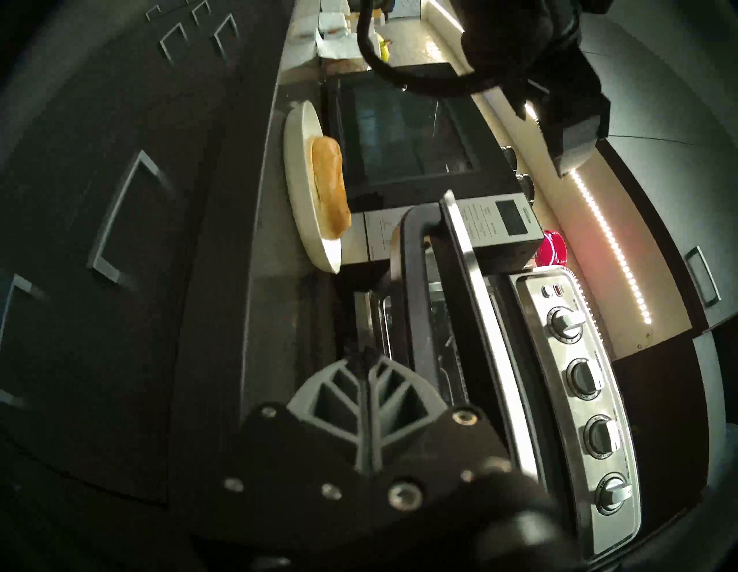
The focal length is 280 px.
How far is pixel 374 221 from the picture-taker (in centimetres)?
40.4

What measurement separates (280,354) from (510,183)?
41.9 centimetres

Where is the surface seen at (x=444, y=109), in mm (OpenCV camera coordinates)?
(152, -327, 506)

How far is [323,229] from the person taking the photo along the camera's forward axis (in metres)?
0.290

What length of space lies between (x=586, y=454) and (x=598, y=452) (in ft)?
0.045

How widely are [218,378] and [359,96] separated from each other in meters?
0.608

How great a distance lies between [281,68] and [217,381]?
0.286 m

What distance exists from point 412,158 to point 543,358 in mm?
355

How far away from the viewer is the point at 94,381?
0.407 ft

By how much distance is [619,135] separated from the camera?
20.42 inches

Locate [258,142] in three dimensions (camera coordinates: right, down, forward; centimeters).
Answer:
(-7.8, -10.0, 19.4)

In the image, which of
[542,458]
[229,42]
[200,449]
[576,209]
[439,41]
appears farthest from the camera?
[439,41]

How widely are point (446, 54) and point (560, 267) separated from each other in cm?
159.3

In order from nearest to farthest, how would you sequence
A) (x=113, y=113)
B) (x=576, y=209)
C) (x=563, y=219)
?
(x=113, y=113), (x=576, y=209), (x=563, y=219)

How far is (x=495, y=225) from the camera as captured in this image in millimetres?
383

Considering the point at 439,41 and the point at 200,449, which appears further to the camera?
the point at 439,41

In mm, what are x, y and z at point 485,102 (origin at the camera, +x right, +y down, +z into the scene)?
(529, -778, 1131)

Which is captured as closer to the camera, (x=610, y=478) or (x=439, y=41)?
(x=610, y=478)

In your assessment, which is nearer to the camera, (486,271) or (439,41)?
(486,271)

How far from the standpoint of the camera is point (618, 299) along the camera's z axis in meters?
0.610

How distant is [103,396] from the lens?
12.1 cm

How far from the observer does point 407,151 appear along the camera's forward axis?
46.3 centimetres

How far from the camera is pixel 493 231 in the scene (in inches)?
14.89
